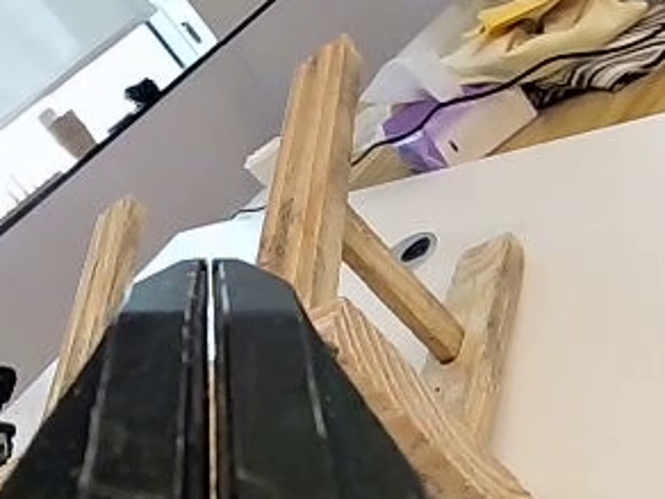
- measured depth of the spot at pixel (579, 71) (inches): 25.2
- the spot at pixel (518, 320) compared to the spot at pixel (534, 64), nearer: spot at pixel (518, 320)
- the spot at pixel (515, 333) to the spot at pixel (661, 272) dist (inches): 3.1
- viewer distance to the spot at pixel (515, 333) (inches): 16.6
- real distance the spot at pixel (579, 71) to the spot at pixel (518, 320) (inches): 11.8
- dist the spot at pixel (629, 60) to the spot at pixel (534, 64) (inches): 2.8
